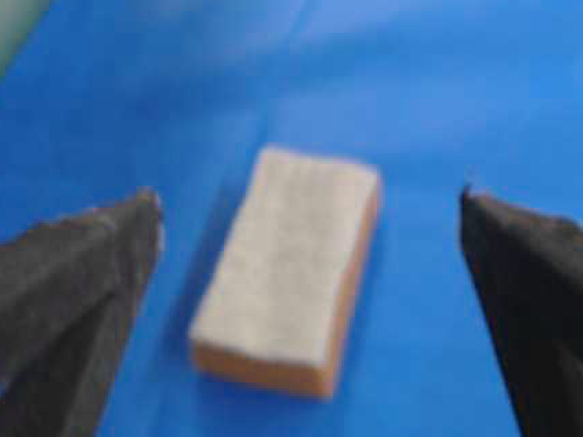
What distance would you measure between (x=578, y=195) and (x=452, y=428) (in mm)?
129

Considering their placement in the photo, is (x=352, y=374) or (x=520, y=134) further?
(x=520, y=134)

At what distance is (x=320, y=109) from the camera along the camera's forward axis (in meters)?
0.446

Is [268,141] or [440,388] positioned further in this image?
[268,141]

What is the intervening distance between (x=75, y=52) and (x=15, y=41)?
0.038m

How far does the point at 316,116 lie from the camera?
443 mm

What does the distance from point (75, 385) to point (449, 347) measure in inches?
9.58

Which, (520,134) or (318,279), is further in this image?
(520,134)

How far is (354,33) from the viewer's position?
48.1 centimetres

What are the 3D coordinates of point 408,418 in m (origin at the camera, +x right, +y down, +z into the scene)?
(0.045, 0.077, 0.337)

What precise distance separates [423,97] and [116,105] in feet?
0.532

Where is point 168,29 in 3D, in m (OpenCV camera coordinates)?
(-0.071, -0.109, 0.499)

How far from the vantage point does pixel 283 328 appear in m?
0.325

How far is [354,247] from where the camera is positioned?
13.66 inches

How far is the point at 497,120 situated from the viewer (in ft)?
1.406

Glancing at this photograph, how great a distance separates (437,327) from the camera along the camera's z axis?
361 mm

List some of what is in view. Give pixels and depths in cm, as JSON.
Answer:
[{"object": "sponge", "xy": [288, 266], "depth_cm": 34.1}]

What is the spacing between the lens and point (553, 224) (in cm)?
13.6
